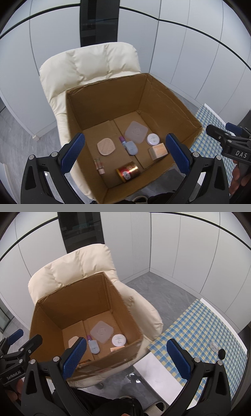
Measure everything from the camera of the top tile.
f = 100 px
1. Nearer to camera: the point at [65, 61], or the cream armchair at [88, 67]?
The point at [65, 61]
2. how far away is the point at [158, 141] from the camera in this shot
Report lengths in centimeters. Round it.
37 cm
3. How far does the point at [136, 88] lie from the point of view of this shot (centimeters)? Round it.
37 cm
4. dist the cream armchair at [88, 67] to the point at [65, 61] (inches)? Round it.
5 in
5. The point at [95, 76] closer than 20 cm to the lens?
No
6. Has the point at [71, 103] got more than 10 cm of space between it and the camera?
Yes
